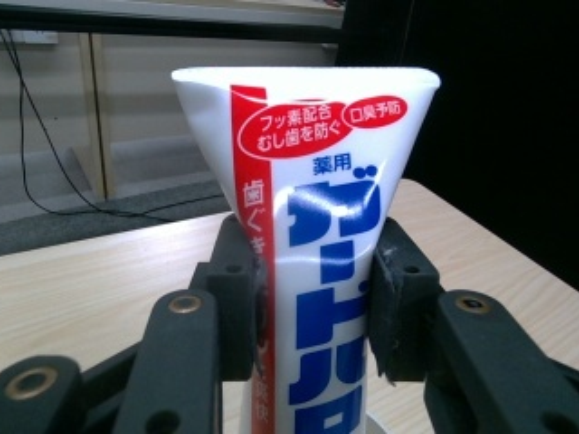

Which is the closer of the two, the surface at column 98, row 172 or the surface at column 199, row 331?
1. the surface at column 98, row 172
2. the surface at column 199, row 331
2
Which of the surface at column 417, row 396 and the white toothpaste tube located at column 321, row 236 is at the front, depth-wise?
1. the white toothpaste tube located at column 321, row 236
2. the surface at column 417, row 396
1
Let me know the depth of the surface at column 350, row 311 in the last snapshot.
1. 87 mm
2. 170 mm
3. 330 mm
1
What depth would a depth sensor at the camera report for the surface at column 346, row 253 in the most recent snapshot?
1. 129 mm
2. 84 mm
2
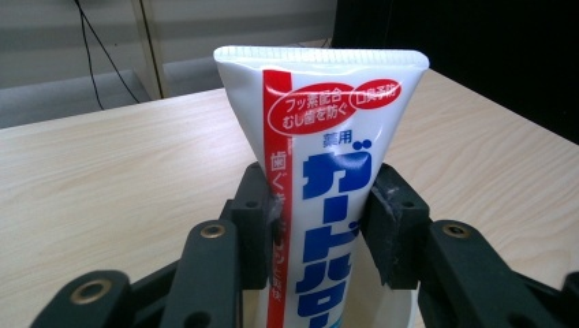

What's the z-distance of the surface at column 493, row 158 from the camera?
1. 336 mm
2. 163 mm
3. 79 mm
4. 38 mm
1
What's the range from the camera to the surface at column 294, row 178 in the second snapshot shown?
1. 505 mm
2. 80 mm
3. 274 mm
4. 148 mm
2
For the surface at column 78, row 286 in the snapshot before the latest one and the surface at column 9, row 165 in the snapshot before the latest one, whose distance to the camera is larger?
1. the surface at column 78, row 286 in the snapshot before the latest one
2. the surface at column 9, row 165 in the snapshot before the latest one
2
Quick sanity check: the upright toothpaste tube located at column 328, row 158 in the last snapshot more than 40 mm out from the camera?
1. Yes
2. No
1
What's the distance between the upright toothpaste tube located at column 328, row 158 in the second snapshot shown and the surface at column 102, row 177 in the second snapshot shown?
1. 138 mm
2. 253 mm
2
